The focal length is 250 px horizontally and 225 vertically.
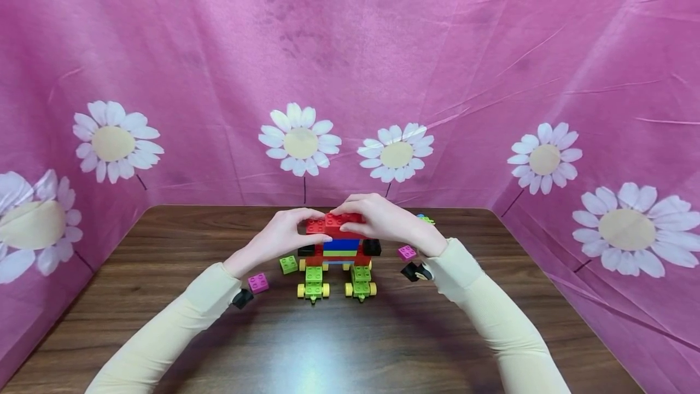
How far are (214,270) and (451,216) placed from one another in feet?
2.16

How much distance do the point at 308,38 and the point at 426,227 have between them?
395 millimetres

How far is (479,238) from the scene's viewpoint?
703 mm

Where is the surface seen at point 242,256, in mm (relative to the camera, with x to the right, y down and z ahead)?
(-144, 93, 357)

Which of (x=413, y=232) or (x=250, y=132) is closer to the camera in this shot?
(x=413, y=232)

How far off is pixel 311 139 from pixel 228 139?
0.18m

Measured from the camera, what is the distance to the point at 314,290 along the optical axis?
19.40 inches

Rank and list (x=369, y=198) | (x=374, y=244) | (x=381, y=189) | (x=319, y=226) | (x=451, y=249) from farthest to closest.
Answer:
(x=381, y=189)
(x=374, y=244)
(x=319, y=226)
(x=369, y=198)
(x=451, y=249)

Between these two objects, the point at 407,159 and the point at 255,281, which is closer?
the point at 255,281

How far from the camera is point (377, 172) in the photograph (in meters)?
0.65

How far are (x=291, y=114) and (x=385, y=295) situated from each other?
462 millimetres

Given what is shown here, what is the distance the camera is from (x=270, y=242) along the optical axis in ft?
1.21

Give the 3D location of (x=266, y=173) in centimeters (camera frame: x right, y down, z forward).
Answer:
(-19.7, -6.6, 63.3)

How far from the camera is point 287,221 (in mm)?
394

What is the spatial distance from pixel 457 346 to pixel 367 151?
46.4cm

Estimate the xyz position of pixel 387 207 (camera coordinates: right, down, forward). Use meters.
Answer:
(0.061, 0.015, 0.359)

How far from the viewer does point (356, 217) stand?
434 millimetres

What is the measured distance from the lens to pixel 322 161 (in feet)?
2.01

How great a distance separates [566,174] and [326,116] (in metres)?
0.55

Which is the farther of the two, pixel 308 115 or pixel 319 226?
pixel 308 115

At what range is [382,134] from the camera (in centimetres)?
55.8

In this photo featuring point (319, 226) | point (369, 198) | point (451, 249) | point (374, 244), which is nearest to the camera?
point (451, 249)

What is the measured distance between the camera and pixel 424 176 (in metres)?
0.68
